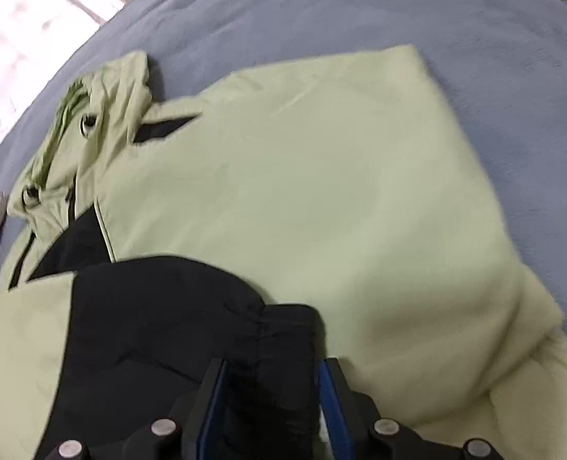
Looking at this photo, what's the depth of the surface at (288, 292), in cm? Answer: about 14.0 cm
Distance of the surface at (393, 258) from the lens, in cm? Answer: about 12.1 cm
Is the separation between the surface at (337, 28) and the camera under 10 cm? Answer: no
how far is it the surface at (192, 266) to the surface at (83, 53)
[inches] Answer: about 35.8 in
